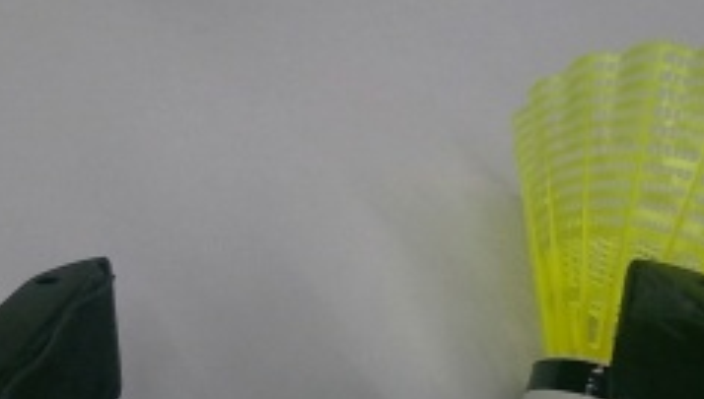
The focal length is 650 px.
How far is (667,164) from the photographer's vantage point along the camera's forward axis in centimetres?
11.7

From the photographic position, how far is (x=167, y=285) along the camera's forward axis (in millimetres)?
132

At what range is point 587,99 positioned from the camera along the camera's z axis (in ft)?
0.420

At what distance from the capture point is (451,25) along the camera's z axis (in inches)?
8.63

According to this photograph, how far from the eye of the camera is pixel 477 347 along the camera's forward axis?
140 millimetres

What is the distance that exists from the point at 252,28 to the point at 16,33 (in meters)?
0.065

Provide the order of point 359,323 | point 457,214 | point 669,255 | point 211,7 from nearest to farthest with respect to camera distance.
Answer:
point 669,255
point 359,323
point 457,214
point 211,7

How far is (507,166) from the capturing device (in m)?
0.180

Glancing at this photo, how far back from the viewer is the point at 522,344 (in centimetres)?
14.4

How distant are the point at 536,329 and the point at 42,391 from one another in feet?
0.365

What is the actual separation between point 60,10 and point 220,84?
52 mm

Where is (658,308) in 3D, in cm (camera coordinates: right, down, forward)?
(3.9, 1.4, 8.3)

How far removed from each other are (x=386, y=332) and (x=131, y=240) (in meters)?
0.059

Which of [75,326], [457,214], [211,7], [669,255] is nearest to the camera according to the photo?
[75,326]

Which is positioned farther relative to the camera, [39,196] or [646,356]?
[39,196]

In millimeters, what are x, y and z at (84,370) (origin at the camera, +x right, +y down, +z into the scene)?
(-33, 21, 76)

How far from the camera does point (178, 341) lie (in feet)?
0.409

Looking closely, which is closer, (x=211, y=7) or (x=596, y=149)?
(x=596, y=149)

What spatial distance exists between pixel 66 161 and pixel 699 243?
0.432 ft

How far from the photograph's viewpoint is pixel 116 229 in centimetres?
13.8

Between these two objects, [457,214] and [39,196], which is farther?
[457,214]

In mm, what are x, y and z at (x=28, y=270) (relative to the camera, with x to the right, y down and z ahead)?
(-66, 14, 127)
